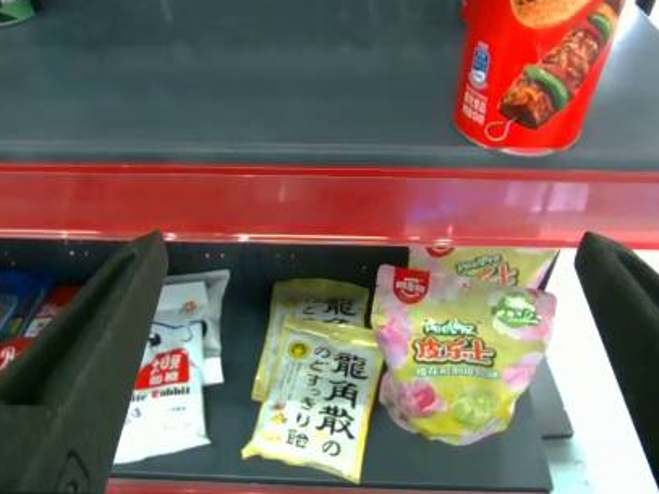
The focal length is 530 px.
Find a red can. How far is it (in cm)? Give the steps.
Position in the image: (535, 59)
Endpoints: (463, 56), (601, 67)
Size in the image = √((601 - 463)² + (67 - 56)²) = 138 px
Real size ≈ 6.2 cm
Depth = focal length · real size / size in the image = 530 · 6.2 / 138 = 23.8 cm
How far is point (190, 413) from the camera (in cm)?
60.9
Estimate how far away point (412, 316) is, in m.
0.528
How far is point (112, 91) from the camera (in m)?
0.320
